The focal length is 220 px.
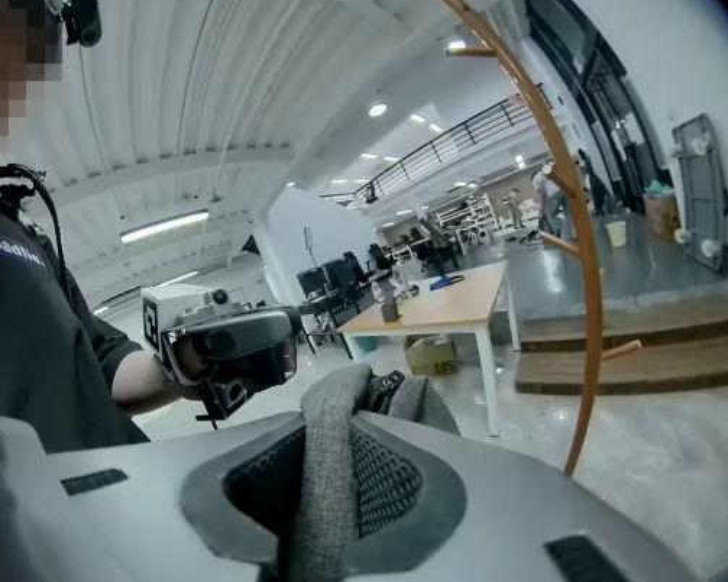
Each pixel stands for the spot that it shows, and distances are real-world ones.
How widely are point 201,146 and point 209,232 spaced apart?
6.609 ft

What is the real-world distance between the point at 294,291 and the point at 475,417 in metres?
3.358

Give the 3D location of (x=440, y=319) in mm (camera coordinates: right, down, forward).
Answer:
(375, 133, 1049)

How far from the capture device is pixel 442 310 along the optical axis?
1.152 meters

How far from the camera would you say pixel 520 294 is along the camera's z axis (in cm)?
217.2

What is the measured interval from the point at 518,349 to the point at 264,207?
13.035 ft

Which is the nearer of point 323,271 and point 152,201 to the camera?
point 152,201

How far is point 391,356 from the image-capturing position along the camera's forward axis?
244.6 centimetres

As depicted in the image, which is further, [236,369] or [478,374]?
[478,374]

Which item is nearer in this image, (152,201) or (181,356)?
(181,356)

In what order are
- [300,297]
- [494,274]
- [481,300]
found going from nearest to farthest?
[481,300] → [494,274] → [300,297]

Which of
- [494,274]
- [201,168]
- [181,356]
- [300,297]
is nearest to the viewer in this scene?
[181,356]

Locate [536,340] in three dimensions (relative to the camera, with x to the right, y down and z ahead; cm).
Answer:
(124.7, 33.2, 137.5)

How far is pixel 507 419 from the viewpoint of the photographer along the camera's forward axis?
43.59 inches

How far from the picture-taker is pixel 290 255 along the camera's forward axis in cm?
394.5

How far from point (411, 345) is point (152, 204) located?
11.268ft

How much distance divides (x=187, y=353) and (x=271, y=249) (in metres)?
3.914

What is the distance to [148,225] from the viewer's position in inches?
71.91

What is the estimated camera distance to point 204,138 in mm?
1565

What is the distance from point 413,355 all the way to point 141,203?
11.204 ft

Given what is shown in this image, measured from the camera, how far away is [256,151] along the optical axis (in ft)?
7.025

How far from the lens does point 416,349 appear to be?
177.1cm

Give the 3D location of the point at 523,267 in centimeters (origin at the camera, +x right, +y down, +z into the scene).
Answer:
(230.8, -37.1, 289.4)
